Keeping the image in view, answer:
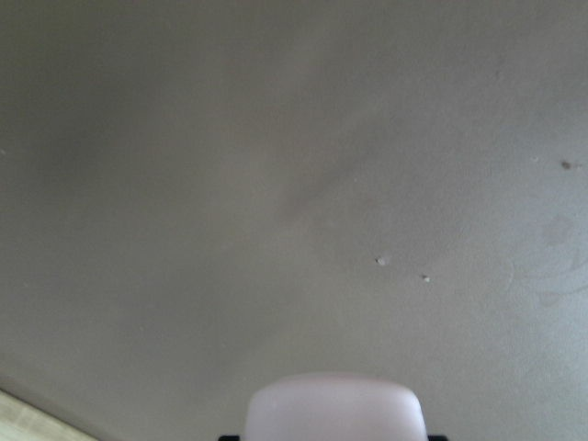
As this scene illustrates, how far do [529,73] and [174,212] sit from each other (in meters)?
0.166

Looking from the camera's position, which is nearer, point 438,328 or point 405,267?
point 405,267

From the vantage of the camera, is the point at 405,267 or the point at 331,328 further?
the point at 331,328

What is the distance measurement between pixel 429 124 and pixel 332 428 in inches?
4.94

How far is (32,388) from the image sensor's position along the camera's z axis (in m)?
0.273

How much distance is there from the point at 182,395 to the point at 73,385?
0.069 metres

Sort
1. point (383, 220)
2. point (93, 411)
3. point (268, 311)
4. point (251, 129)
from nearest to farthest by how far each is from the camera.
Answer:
point (251, 129) → point (383, 220) → point (268, 311) → point (93, 411)

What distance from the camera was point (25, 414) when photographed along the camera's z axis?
27.6 cm

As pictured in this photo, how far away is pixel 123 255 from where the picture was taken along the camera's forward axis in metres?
0.219

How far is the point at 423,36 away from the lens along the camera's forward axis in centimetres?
16.4

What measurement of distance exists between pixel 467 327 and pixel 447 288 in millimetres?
32

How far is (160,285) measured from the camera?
229 mm

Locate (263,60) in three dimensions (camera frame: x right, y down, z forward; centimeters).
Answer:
(-1.3, -6.4, 17.0)

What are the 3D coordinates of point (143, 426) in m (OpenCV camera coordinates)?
(-0.104, 0.143, 0.291)

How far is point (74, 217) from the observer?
0.209 m

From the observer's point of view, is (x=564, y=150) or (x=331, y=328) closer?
(x=564, y=150)

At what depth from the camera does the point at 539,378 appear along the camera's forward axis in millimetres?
259

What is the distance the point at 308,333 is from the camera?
0.802 ft

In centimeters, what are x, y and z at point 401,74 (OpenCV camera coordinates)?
(4.3, -5.8, 17.2)

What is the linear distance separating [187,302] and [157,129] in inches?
3.89

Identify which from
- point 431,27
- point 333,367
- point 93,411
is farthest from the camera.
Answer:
point 93,411

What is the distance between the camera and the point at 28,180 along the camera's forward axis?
0.199m

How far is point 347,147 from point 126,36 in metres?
0.100
